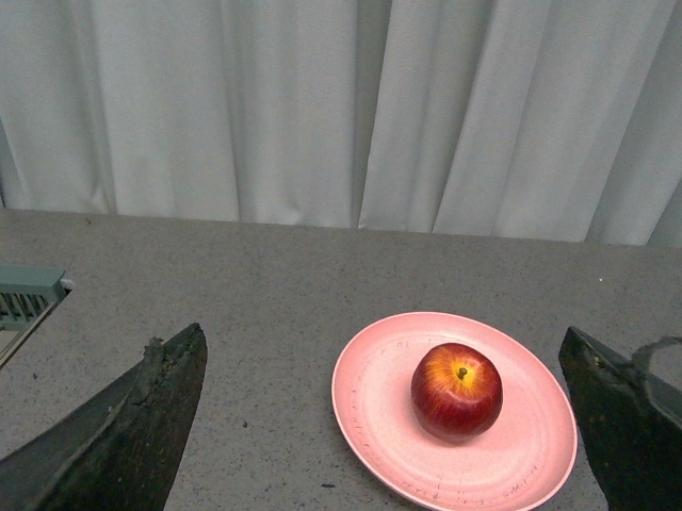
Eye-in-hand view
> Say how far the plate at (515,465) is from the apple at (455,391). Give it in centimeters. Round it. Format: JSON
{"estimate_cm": 9}
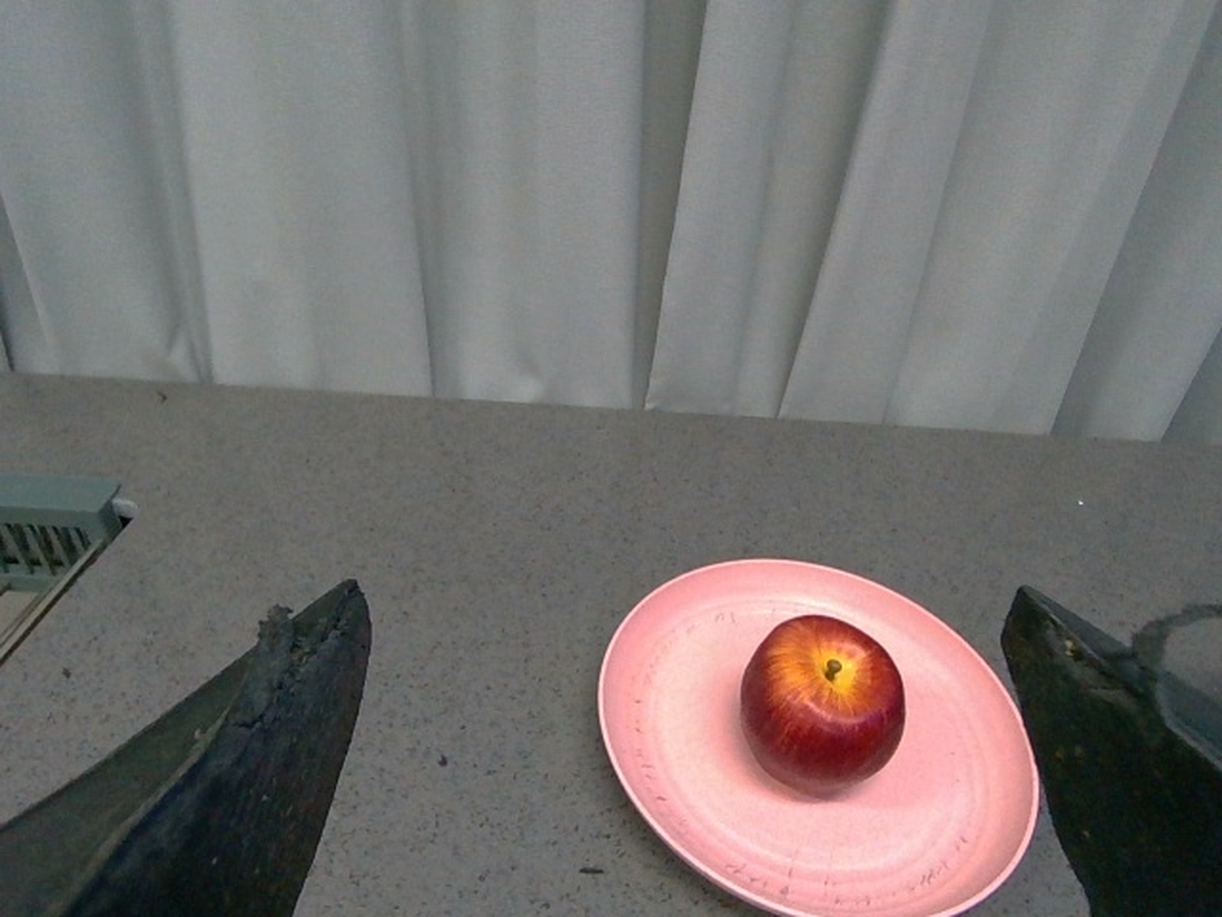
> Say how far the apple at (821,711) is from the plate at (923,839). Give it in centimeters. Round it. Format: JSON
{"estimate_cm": 9}
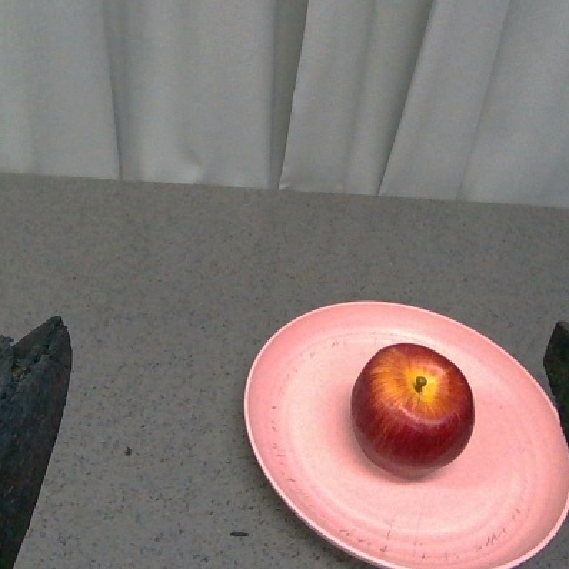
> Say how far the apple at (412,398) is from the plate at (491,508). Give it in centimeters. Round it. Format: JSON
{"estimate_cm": 10}
